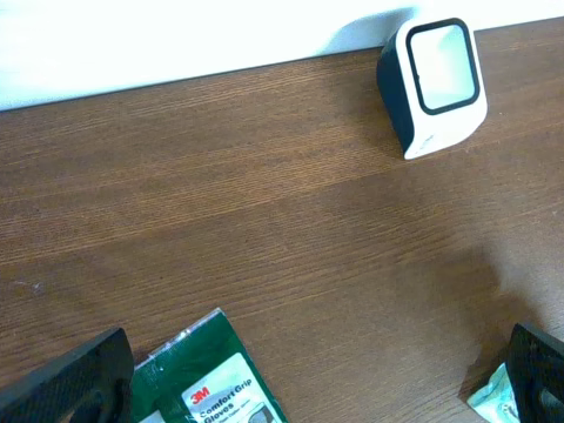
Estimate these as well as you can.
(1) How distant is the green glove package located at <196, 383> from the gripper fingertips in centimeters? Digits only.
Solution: 29.1
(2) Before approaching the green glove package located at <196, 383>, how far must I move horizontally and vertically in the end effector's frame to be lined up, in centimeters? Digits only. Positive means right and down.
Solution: [-11.1, 21.3]
